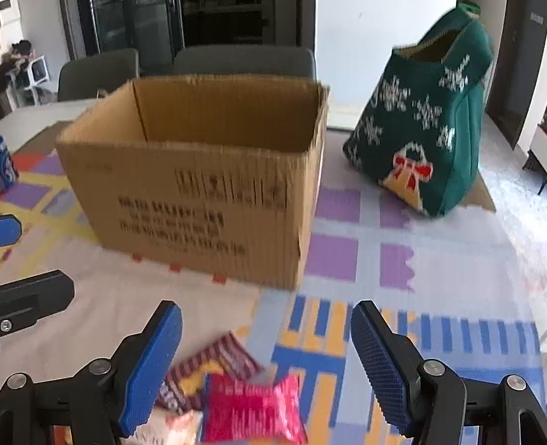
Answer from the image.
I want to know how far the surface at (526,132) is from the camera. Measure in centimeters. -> 183.1 centimeters
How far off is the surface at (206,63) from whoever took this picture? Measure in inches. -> 26.7 inches
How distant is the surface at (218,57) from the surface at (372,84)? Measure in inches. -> 33.5 inches
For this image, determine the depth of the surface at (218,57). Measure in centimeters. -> 67.1 centimeters
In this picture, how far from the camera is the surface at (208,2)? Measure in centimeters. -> 292.3 centimeters
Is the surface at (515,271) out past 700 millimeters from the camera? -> No
